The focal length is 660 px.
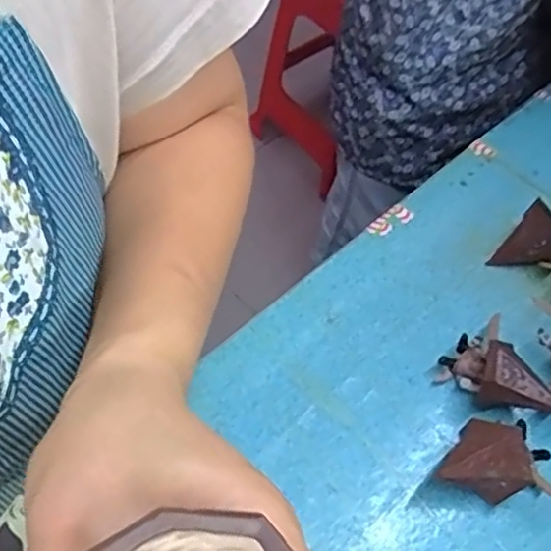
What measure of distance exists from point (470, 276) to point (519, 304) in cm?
6.0

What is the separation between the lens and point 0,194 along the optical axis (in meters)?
0.203

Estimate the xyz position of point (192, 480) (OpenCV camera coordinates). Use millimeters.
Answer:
(-22, 55, 174)

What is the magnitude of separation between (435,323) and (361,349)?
0.078 meters

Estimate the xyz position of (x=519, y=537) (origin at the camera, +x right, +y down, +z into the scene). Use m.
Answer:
(0.201, 0.217, 0.550)

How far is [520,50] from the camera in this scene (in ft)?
2.969

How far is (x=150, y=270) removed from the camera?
10.30 inches

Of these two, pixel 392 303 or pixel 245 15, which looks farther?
pixel 392 303

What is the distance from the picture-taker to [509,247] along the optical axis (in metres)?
0.689

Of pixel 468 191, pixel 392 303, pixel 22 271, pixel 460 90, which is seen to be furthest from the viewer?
pixel 460 90

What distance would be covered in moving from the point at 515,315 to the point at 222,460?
0.524 meters

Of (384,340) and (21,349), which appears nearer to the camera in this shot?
(21,349)

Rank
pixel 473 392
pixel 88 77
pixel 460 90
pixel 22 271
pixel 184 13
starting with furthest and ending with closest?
pixel 460 90 → pixel 473 392 → pixel 184 13 → pixel 88 77 → pixel 22 271

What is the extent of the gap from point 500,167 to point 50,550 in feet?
2.391

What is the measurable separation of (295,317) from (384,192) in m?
0.475

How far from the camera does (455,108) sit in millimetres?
938

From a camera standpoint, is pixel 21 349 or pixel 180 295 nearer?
pixel 21 349

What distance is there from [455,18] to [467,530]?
1.937 feet

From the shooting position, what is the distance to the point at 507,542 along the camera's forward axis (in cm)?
54.7

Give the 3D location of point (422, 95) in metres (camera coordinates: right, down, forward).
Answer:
(0.193, -0.236, 0.898)

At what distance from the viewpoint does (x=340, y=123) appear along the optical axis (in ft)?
3.374

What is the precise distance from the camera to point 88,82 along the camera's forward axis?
0.247m

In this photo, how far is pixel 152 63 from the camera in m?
0.278
